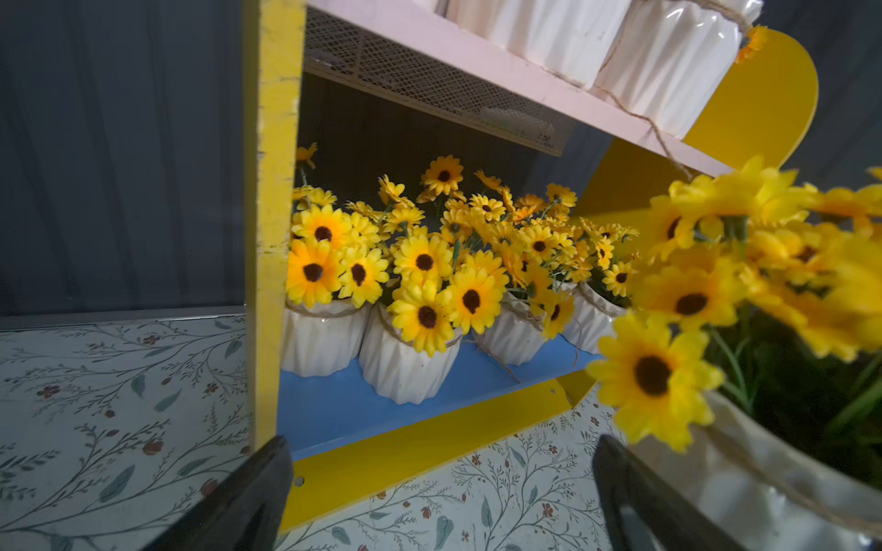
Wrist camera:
The held pot at 763,476 — how much sideways and how much up or down to line up, in centimetres? Return JSON. Use signs: + is left and down. -> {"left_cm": -11.4, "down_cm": 2.1}
